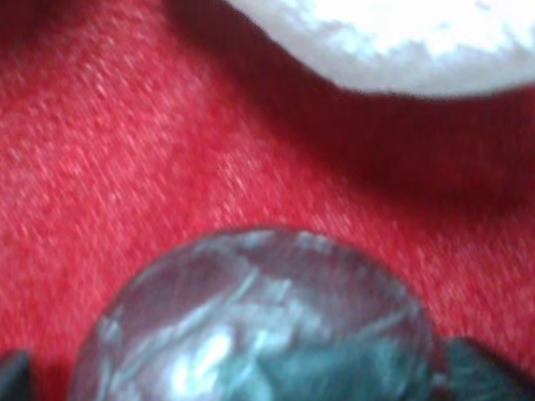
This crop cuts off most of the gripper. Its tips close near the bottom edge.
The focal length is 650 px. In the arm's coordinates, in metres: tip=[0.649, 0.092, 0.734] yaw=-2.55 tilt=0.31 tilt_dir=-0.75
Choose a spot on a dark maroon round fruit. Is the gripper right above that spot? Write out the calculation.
Dark maroon round fruit: at (263, 355)
Spot straight below the gripper: (239, 391)
Gap right in the image ≈ 0.004 m
Gap up in the image ≈ 0.015 m
Image right, in the arm's axes = (cos(yaw), sin(yaw)) = (cos(-2.55), sin(-2.55)) = (-0.830, -0.558)
Image up, in the arm's axes = (-sin(yaw), cos(yaw)) = (0.558, -0.830)
Move = gap right × image right + gap up × image up = 0.004 × (-0.830, -0.558) + 0.015 × (0.558, -0.830) = (0.005, -0.015) m
Goal = tip + move = (0.649, 0.092) + (0.005, -0.015) = (0.654, 0.077) m
Length of the move = √(0.005² + (-0.015)²) = 0.016 m
Lined up (within 0.02 m)? 0.016 < 0.02, so yes
